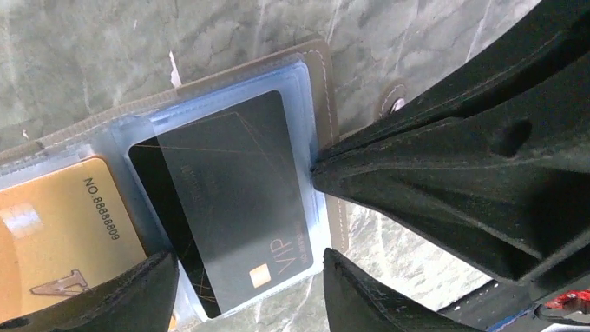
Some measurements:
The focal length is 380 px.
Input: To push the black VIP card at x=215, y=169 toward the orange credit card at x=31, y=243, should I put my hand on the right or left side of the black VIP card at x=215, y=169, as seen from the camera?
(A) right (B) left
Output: A
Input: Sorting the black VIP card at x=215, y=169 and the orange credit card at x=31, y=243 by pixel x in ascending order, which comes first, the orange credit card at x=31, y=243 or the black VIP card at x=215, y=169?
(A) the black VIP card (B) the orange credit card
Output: B
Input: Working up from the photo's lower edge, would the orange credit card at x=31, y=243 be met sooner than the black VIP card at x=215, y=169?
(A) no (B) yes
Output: B
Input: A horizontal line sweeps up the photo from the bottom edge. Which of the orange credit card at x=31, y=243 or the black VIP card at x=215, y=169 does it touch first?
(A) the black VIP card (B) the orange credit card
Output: B
